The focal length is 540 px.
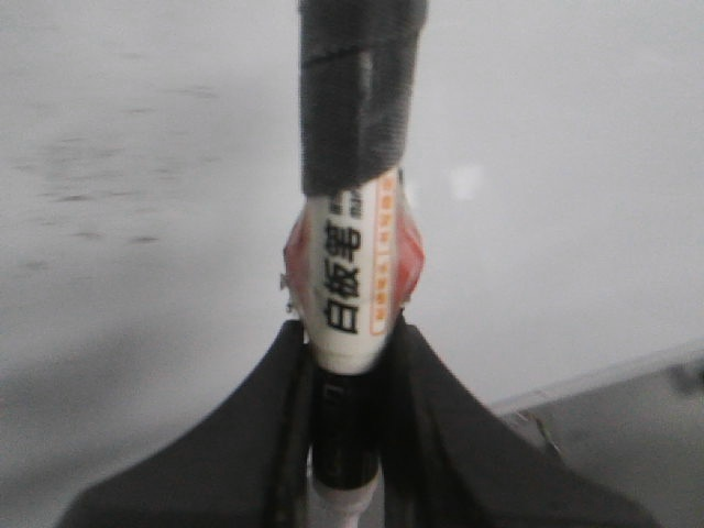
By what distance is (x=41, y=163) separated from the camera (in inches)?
7.26

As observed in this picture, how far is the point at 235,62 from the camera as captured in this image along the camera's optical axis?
0.188m

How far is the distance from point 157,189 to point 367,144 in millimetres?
143

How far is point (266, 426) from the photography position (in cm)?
7.7

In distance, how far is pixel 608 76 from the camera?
242 millimetres

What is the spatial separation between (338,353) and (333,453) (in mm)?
24

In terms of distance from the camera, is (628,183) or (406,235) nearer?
(406,235)

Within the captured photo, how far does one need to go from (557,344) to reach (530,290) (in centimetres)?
7.7

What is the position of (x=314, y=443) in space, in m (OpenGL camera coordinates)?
(-0.008, -0.042, -0.111)

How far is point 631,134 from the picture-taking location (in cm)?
27.0

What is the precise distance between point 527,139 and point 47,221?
0.204m

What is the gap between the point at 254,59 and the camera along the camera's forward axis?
19.0 cm

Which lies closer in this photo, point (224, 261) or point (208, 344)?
point (224, 261)

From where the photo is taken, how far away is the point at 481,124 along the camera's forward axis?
240 millimetres

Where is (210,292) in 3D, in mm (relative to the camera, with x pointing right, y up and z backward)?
(-67, -25, -254)

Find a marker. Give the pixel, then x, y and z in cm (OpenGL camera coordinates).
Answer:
(358, 264), at (0.1, -0.4, -9.5)

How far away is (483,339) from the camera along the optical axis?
353 millimetres

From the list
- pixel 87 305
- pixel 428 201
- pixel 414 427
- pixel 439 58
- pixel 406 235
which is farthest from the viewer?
pixel 428 201
